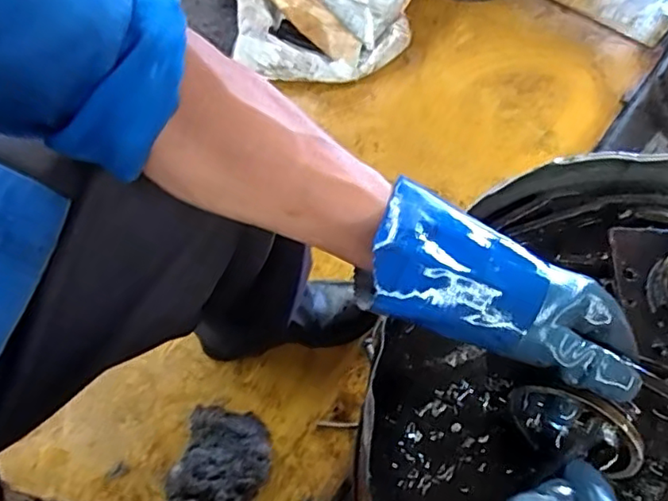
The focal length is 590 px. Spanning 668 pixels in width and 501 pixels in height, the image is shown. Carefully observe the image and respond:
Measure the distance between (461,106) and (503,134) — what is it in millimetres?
107

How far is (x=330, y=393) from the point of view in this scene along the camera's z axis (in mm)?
884

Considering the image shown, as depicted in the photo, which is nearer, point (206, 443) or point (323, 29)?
point (206, 443)

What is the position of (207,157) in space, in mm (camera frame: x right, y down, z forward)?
(-79, -59, 390)

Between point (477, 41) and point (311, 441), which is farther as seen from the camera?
point (477, 41)

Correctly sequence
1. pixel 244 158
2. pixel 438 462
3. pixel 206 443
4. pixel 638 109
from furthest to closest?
pixel 638 109 > pixel 206 443 > pixel 438 462 > pixel 244 158

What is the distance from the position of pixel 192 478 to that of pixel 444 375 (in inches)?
16.65

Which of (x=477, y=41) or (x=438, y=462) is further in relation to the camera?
(x=477, y=41)

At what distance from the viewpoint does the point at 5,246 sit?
1.444 ft

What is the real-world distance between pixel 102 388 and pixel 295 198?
25.02 inches

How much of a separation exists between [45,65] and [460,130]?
3.274 ft

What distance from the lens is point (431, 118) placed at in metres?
1.236

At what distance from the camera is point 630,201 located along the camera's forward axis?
610 millimetres

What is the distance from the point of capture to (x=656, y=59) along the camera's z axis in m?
1.305

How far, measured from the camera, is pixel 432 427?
49.4 centimetres

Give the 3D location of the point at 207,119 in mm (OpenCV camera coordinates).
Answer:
(-77, -81, 383)

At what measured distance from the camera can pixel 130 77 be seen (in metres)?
0.348

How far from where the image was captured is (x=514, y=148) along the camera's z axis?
1.184m

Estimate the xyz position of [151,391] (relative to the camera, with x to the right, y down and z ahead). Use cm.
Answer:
(-26.8, 21.1, 89.8)

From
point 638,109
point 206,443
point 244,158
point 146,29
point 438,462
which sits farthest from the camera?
point 638,109

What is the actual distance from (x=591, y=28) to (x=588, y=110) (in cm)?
30.4

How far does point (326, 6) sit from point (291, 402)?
31.43 inches

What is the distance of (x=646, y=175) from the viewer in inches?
24.19
